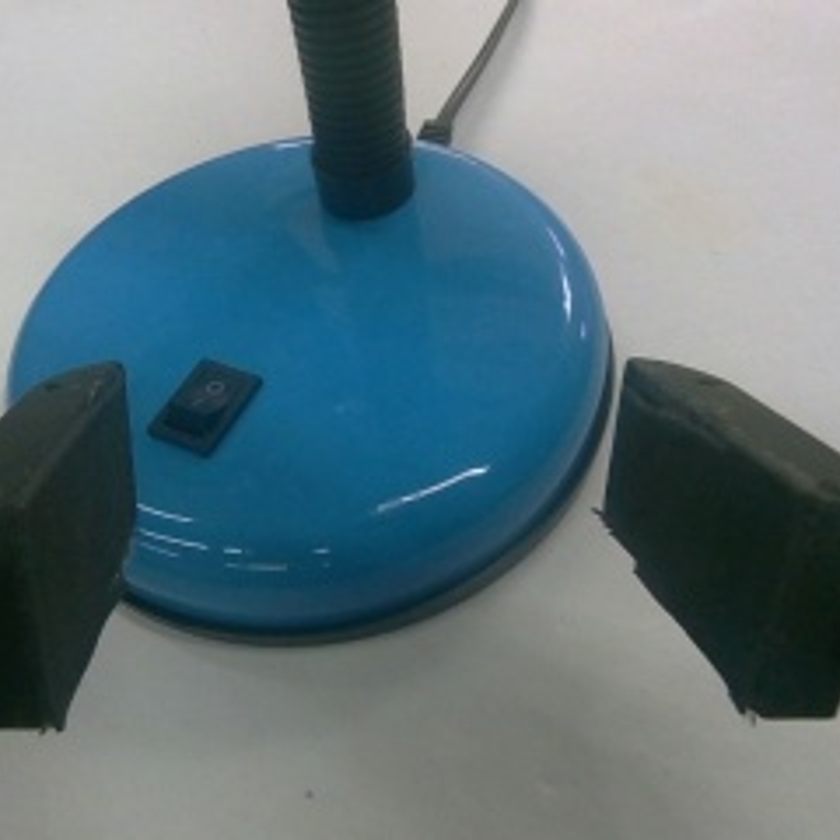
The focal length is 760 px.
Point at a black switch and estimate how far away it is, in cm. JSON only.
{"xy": [201, 411], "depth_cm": 15.2}
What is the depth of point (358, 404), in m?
0.15
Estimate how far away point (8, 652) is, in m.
0.07
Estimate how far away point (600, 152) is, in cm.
22.8
